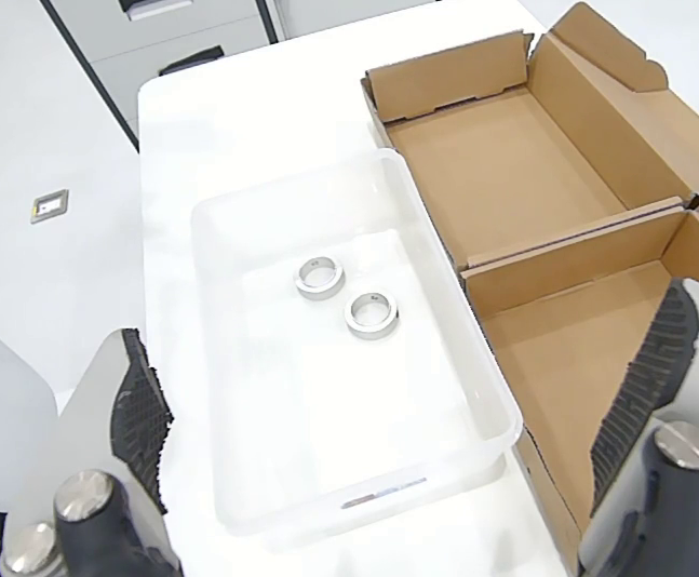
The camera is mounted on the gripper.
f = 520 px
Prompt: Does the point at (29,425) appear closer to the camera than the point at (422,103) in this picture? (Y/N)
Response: Y

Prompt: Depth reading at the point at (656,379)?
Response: Looks like 8.1cm.

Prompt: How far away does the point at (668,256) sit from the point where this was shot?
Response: It's about 45.5cm away.

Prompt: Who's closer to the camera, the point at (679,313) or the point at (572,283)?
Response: The point at (679,313) sits closer.

